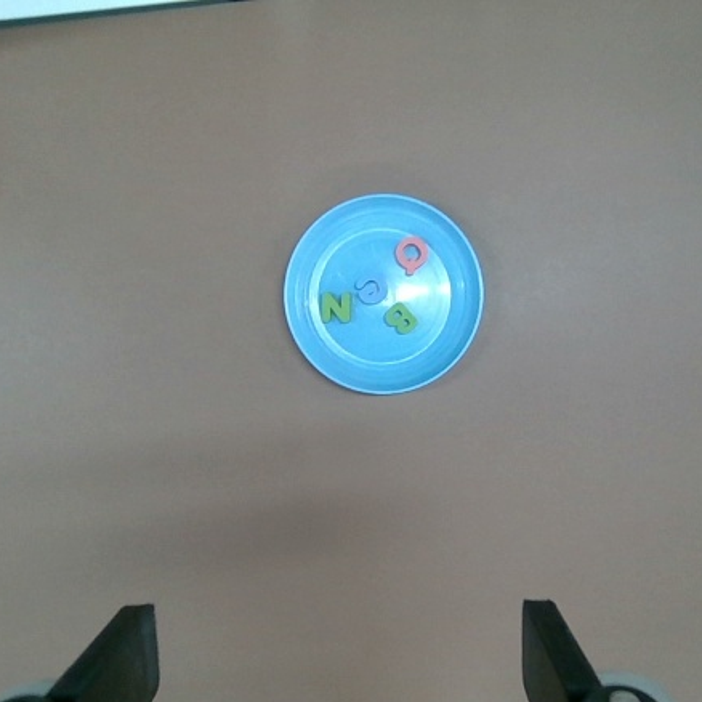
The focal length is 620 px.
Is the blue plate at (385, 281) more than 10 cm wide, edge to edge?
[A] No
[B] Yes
[B]
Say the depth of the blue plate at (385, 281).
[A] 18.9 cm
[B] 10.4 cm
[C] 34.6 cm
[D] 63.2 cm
[D]
